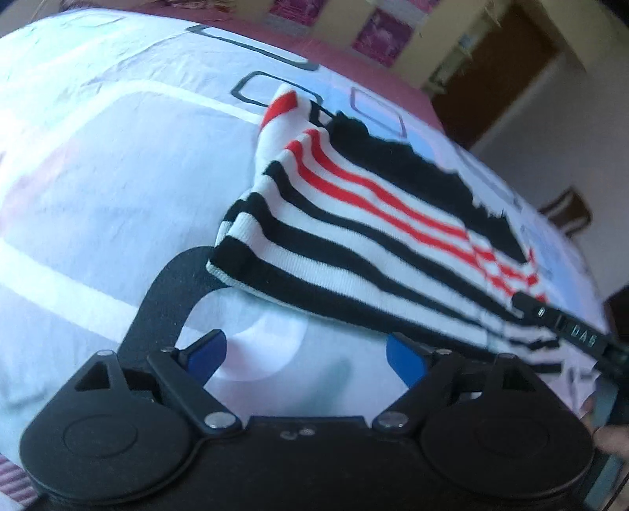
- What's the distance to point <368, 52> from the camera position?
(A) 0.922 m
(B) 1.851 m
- (B) 1.851 m
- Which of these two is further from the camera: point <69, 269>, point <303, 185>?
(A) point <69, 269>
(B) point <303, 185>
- (B) point <303, 185>
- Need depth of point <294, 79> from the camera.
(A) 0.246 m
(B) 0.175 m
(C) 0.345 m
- (C) 0.345 m
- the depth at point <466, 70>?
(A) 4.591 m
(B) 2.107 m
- (B) 2.107 m
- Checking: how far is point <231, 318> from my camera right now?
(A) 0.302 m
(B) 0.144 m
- (B) 0.144 m
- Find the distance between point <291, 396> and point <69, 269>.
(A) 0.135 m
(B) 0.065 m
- (A) 0.135 m
